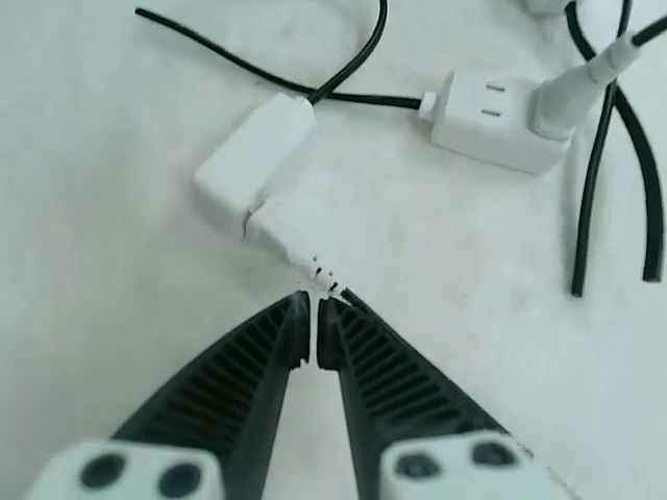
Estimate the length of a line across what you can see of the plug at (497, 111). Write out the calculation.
True size ≈ 3.2 cm
Edge pixels: (486, 162), (506, 77)
Size in the image = √((506 − 486)² + (162 − 77)²) = 87 px
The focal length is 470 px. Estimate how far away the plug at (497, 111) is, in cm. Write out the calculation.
Distance from the camera = focal length × true size / size in the image = 470 × 3.2 / 87 = 17.3 cm
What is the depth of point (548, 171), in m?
0.192
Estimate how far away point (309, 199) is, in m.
0.183
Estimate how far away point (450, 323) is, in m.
0.168
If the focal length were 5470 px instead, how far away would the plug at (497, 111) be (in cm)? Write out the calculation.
Distance from the camera = focal length × true size / size in the image = 5470 × 3.2 / 87 = 201.2 cm
